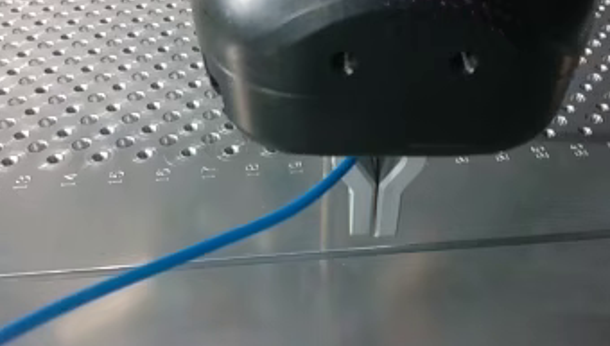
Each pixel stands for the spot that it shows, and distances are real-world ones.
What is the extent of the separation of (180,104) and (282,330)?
0.150m

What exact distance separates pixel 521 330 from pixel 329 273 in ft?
0.236

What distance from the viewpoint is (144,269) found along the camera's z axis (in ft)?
0.685

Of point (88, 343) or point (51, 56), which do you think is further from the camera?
point (51, 56)

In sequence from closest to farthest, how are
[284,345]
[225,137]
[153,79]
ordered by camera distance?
[284,345] < [225,137] < [153,79]

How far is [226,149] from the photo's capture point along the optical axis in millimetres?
265

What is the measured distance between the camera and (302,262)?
0.211m

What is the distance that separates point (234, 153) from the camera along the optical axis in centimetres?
26.2

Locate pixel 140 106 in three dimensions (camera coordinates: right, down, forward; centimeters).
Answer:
(-8.5, -3.4, 29.1)

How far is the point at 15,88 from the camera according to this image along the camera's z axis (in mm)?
303

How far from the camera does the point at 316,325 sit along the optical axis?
0.189 m

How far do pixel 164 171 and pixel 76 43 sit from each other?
141 millimetres

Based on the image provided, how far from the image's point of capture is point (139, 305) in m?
0.196

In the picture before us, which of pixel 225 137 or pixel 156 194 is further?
pixel 225 137

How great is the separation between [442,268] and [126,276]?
0.120m

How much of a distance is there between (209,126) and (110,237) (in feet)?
0.265

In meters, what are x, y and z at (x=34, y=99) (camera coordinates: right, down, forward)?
(-0.141, -0.038, 0.296)

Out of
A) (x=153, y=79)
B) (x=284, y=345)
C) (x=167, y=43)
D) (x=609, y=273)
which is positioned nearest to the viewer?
(x=284, y=345)

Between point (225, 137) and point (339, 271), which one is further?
point (225, 137)

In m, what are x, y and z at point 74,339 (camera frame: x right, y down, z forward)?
(-0.077, 0.056, 0.186)

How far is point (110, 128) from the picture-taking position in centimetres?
27.8

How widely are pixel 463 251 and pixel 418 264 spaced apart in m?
0.020

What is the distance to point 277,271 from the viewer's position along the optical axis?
20.7 cm
